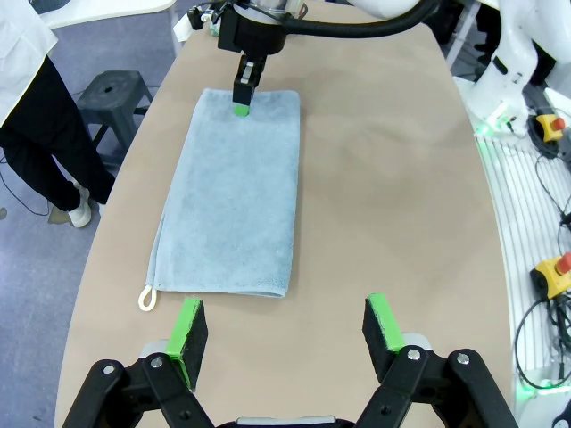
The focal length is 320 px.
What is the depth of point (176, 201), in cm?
42.5
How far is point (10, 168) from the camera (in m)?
1.467
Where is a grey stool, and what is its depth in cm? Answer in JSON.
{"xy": [108, 102], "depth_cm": 115.3}
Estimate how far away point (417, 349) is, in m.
0.097
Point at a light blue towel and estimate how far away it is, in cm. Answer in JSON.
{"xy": [225, 238], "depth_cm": 40.5}
